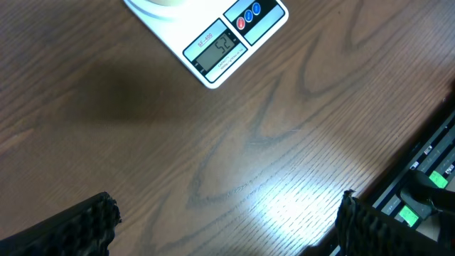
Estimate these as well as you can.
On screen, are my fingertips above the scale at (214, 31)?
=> no
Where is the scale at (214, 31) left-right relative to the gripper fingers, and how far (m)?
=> left by 0.019
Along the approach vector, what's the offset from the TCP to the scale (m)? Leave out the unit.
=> 0.250
